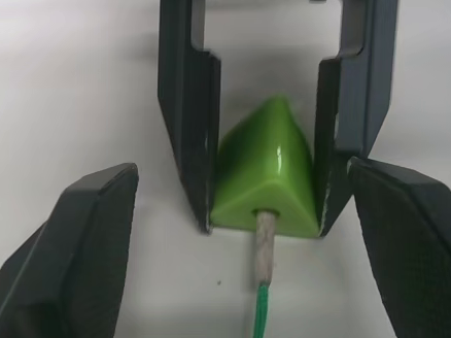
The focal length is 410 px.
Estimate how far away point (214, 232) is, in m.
0.113
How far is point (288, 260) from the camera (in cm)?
10.8
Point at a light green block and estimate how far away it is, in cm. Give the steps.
Pixel: (263, 163)
Endpoints: (266, 209), (279, 96)
Span in pixels = √((279 − 266)² + (209 − 96)²) = 114 px
Real span ≈ 3.0 cm
Depth = focal length × real span / span in pixels = 410 × 3.0 / 114 = 10.8 cm
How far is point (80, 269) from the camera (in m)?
0.061
